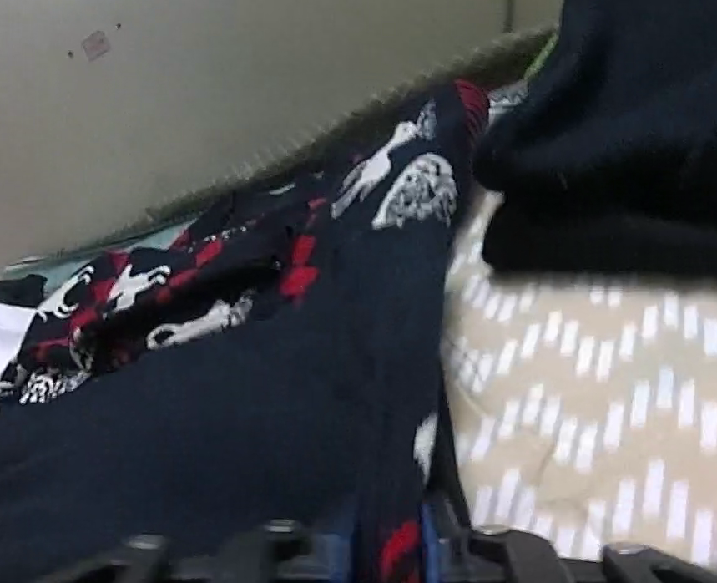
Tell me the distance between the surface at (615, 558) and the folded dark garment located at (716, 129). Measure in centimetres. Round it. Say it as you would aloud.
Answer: fifteen centimetres
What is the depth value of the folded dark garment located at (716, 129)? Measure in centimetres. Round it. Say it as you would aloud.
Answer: seventeen centimetres
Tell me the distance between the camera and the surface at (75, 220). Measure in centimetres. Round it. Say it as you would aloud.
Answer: seventy-four centimetres
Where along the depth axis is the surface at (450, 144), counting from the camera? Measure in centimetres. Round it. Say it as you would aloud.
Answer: thirty-two centimetres
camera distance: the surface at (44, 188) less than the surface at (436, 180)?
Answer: no
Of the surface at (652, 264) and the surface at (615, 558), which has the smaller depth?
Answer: the surface at (615, 558)
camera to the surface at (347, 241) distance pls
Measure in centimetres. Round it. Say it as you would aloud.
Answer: thirty-two centimetres
